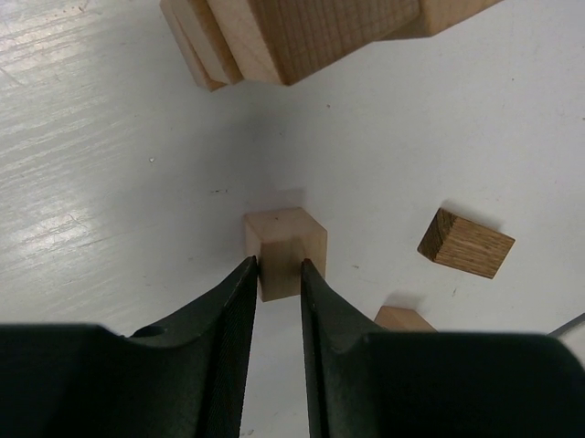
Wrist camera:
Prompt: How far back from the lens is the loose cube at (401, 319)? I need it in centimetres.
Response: Looks like 21.5 cm.

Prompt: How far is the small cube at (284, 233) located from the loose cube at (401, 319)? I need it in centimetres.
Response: It comes to 11.3 cm.

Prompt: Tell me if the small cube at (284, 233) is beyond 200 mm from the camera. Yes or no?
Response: No.

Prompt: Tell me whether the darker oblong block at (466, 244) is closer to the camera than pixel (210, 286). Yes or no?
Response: No.

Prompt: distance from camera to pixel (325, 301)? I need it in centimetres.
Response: Somewhere near 9.7 cm.

